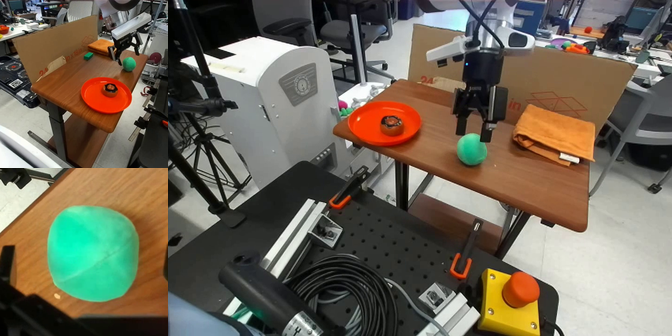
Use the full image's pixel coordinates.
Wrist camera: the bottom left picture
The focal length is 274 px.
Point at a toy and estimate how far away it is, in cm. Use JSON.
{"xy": [93, 255], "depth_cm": 16.8}
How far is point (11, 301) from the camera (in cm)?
9.6
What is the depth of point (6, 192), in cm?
100.6
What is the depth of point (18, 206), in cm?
99.0
